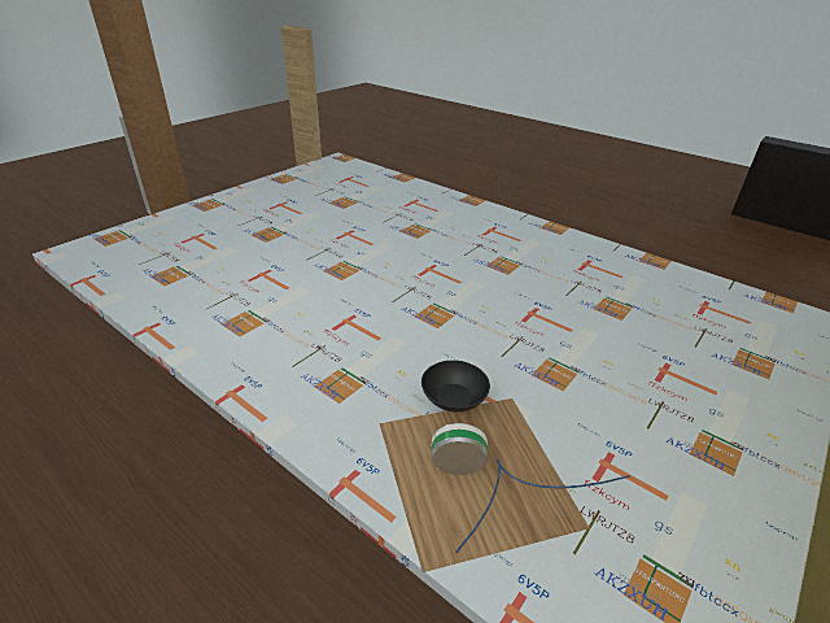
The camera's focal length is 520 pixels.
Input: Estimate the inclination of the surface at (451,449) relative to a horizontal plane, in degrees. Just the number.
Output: 90
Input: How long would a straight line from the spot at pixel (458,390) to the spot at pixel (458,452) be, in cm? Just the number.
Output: 19
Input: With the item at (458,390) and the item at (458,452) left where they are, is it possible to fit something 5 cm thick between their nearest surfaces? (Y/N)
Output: Y
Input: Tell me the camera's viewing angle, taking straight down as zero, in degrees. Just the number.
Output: 55
